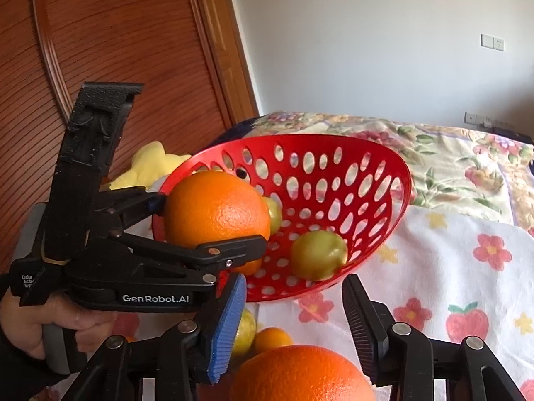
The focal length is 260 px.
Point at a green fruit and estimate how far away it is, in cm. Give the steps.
Pixel: (319, 255)
Edge pixels: (290, 255), (347, 255)
Apparent size = 347 - 290 = 57 px
Physical size ≈ 5.3 cm
Distance from the camera = focal length × physical size / apparent size = 260 × 5.3 / 57 = 24.2 cm
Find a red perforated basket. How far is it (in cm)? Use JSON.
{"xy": [349, 187], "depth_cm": 28.9}
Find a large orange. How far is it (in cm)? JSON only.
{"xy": [299, 397], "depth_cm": 11.3}
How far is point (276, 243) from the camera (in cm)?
30.4
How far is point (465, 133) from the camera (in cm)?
90.6
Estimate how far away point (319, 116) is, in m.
1.24
